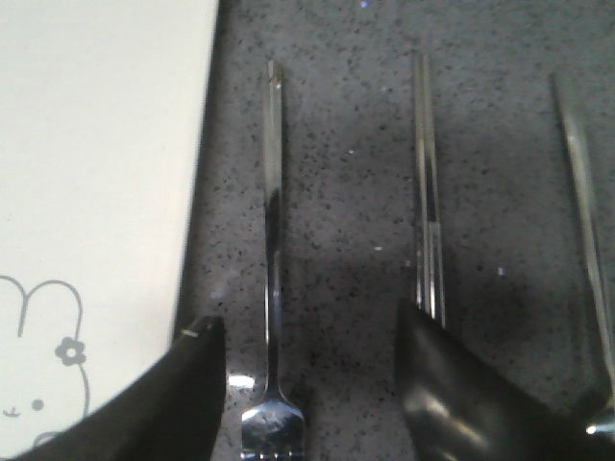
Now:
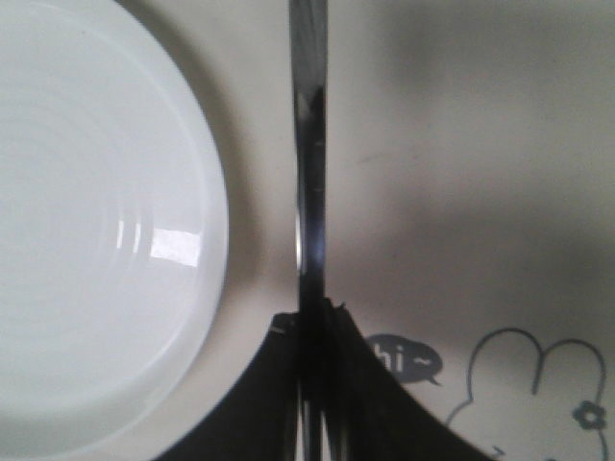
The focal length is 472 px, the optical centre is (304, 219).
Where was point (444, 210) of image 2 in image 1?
out of view
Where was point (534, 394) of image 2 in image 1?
[19, 336]
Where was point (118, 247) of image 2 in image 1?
out of view
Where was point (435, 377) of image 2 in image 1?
out of view
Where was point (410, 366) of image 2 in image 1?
out of view
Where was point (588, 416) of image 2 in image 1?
[69, 352]
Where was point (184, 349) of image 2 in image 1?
out of view
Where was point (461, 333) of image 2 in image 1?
out of view
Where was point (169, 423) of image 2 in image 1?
out of view
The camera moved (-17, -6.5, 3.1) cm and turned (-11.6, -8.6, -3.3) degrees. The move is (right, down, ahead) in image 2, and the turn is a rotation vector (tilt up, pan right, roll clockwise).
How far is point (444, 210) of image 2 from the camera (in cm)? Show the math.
In image 1: out of view, so can't triangulate
Estimated depth: about 17.5 cm
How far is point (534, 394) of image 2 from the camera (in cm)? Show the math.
In image 1: (19, 336)
Lens distortion: small
Corrected for the turn = (19, 336) rotated by (11.6, 8.6, 3.3) degrees = (111, 220)
Disparity in x = 111 - 534 = -423 px
Pixels from centre = 111 - 304 = -193 px
Depth = (focal length * move right - pixels from centre * move ahead) / disparity = (472 * (-17) - (-193) * 3.1) / (-423) = (-8024 - (-598.3)) / (-423) = -7425.7 / (-423) = 17.6 cm
